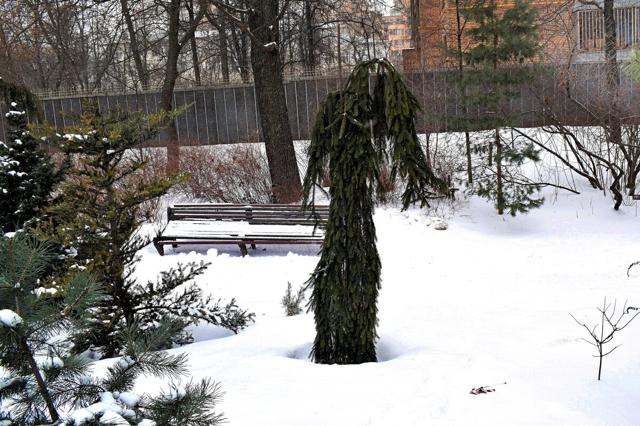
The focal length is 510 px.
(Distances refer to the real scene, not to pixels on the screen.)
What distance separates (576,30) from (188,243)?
18.4m

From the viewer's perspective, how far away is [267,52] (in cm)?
1027

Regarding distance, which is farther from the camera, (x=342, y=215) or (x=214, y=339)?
(x=214, y=339)

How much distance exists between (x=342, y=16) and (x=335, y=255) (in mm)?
8670

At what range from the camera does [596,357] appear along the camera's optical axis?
3939 millimetres

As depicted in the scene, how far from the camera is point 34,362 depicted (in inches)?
71.6

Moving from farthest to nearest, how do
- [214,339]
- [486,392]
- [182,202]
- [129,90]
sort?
1. [129,90]
2. [182,202]
3. [214,339]
4. [486,392]

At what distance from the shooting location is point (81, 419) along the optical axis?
167cm

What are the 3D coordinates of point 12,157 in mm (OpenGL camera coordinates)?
(-3701, 671, -6188)

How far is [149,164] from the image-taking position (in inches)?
512

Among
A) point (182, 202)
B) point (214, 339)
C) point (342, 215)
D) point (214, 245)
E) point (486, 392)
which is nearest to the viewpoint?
point (486, 392)

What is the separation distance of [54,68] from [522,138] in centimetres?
1871

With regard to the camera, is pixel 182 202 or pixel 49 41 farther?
pixel 182 202

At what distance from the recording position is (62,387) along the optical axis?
1.92 metres

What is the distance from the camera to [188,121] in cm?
2069

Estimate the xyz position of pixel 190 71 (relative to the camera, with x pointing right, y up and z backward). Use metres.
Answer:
(-7.73, 8.46, -30.58)

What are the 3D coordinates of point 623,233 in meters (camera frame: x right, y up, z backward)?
(5.44, -0.37, -9.21)

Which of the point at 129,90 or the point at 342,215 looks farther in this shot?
the point at 129,90

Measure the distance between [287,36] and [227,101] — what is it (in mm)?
3393

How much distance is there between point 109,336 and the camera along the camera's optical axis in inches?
184

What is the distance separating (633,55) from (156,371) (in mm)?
5815

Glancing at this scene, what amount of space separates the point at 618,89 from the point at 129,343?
1180 centimetres

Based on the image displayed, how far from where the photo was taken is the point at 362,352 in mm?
4430
